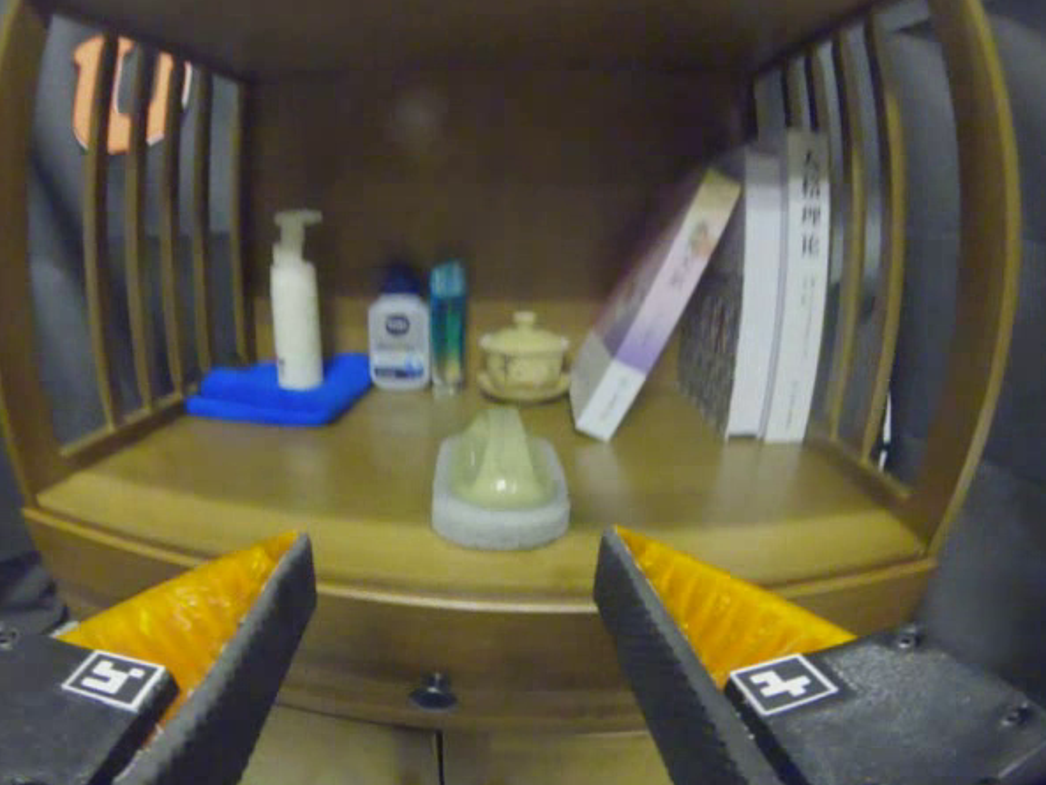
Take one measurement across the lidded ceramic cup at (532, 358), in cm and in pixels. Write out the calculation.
True size ≈ 8.0 cm
Edge pixels: (480, 358), (570, 358)
Size in pixels = 570 − 480 = 90 px
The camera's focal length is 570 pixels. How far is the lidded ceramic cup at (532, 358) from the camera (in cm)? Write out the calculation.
Depth = focal length × true size ÷ size in pixels = 570 × 8.0 ÷ 90 = 50.7 cm
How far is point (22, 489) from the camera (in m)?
0.260
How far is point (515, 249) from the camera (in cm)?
55.3
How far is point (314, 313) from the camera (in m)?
0.524
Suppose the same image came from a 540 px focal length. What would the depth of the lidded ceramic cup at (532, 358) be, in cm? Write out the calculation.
Depth = focal length × true size ÷ size in pixels = 540 × 8.0 ÷ 90 = 48.0 cm
